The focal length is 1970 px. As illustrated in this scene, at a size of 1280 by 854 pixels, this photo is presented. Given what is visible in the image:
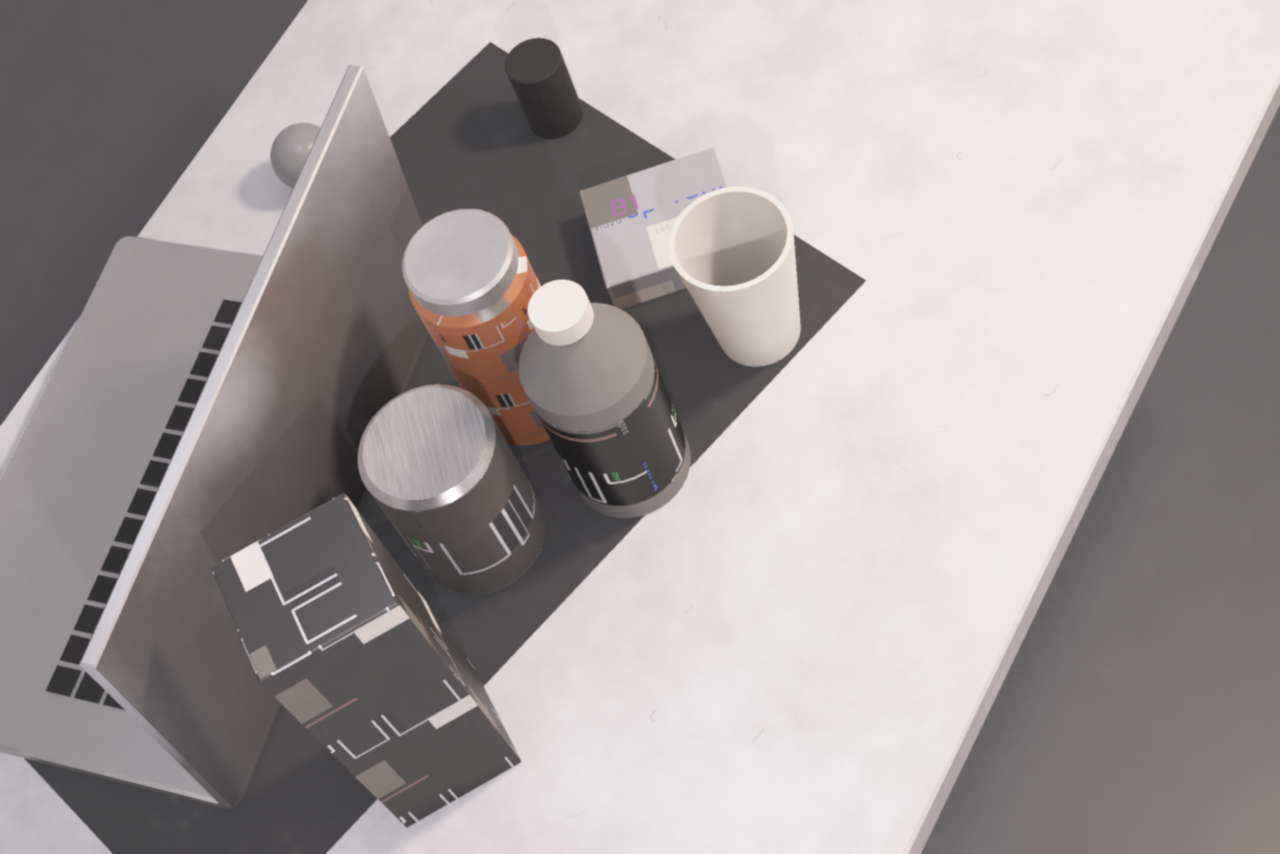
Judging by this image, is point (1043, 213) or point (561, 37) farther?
point (561, 37)

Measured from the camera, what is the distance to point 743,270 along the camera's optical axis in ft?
3.666

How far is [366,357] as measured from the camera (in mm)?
1092

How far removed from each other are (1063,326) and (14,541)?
0.618 m

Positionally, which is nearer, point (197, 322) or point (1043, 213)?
point (1043, 213)

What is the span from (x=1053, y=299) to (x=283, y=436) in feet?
1.410

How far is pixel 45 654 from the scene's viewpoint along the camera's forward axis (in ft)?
3.655

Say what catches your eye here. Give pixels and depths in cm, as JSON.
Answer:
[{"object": "box", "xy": [645, 224], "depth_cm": 115.3}]

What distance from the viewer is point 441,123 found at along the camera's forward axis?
1260mm

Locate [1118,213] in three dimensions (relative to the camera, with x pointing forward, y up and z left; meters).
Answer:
(1.117, 0.121, -0.271)

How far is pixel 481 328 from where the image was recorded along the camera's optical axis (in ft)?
3.330

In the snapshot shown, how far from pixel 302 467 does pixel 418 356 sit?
0.507 ft

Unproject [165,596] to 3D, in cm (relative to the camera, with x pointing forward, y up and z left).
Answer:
(91.5, -7.9, 22.0)

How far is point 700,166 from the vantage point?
3.821 ft

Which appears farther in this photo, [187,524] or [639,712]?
[639,712]

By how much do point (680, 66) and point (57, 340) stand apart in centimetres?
105.2

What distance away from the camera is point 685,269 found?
3.509 ft

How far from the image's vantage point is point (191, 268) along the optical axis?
48.45 inches
